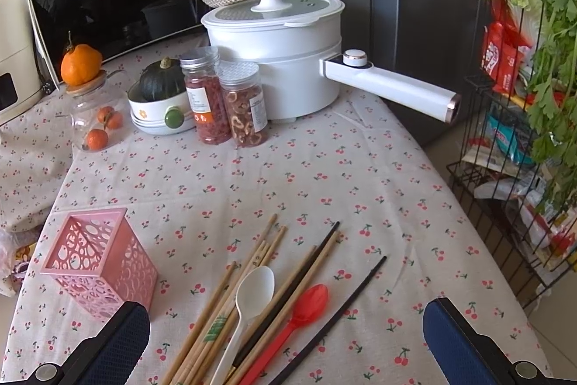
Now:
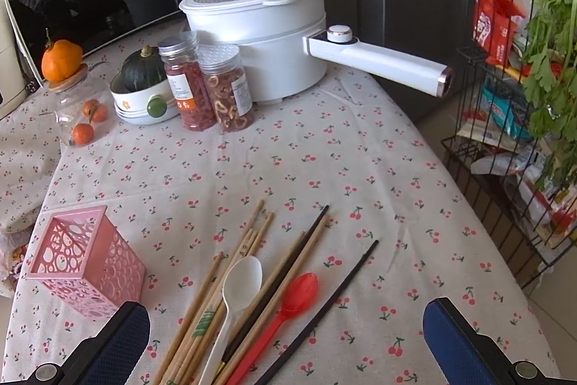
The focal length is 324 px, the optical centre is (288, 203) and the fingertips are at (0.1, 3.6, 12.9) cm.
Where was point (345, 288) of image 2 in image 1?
[354, 300]
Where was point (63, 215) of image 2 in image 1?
[80, 214]
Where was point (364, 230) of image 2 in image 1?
[373, 246]
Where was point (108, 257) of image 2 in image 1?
[124, 259]
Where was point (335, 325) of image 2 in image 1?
[343, 335]
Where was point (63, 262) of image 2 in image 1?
[76, 262]
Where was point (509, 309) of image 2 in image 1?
[509, 324]
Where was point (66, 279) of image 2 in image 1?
[81, 276]
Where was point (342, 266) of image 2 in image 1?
[351, 280]
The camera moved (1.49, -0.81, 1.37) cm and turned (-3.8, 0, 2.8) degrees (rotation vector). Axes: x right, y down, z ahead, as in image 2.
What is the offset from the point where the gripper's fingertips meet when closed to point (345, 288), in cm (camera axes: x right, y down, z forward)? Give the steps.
Match in image 1: (354, 300)
Lens distortion: too large to triangulate
Estimated depth ≈ 29.3 cm
Right of the camera ≈ 5.4 cm
Down from the camera ≈ 7.9 cm
From the fingertips = (right, down, depth) − fingertips = (5.4, 7.9, 29.3) − (0.1, 3.6, 12.9) = (5.3, 4.3, 16.4) cm
Would closing now pinch that exact spot? no
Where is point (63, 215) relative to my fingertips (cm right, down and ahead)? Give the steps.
Match in image 1: (80, 214)
Lens distortion: too large to triangulate
Estimated depth ≈ 26.1 cm
Right of the camera ≈ -22.0 cm
Down from the camera ≈ 1.1 cm
From the fingertips = (right, down, depth) − fingertips = (-22.0, 1.1, 26.1) − (0.1, 3.6, 12.9) = (-22.1, -2.5, 13.2) cm
Would closing now pinch that exact spot? no
